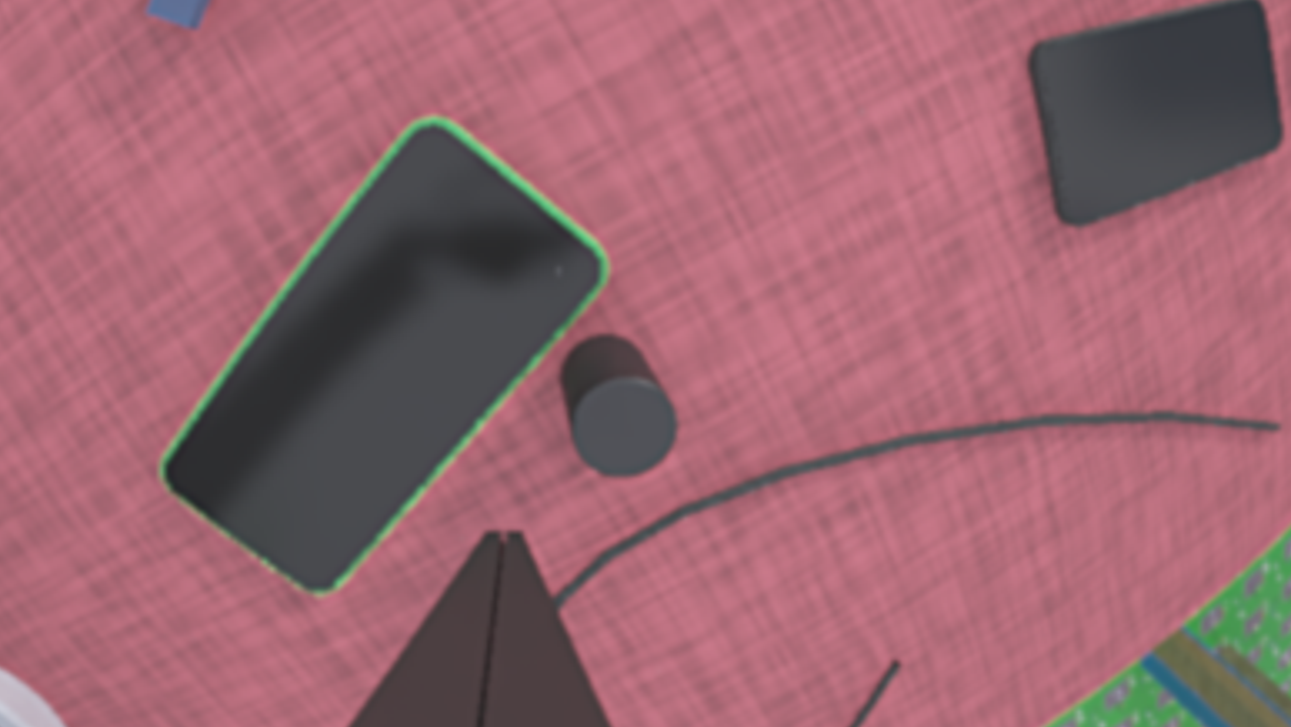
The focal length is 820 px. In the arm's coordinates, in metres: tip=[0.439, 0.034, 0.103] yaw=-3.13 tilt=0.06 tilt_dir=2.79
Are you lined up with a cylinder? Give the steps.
Cylinder: at (615, 408)
Spot straight below the gripper: (502, 353)
Error right in the image ~ 0.030 m
Error up in the image ~ -0.005 m
Image right, in the arm's axes = (cos(yaw), sin(yaw)) = (cos(-3.13), sin(-3.13)) = (-1.000, -0.012)
Image up, in the arm's axes = (-sin(yaw), cos(yaw)) = (0.012, -1.000)
Move = error right * image right + error up * image up = 0.030 * (-1.000, -0.012) + (-0.005) * (0.012, -1.000) = (-0.030, 0.005) m
Goal = tip + move = (0.439, 0.034) + (-0.030, 0.005) = (0.409, 0.039) m
Distance to move = sqrt((-0.030)**2 + 0.005**2) = 0.030 m
Lined up (within 0.02 m)? 0.030 >= 0.02, so no
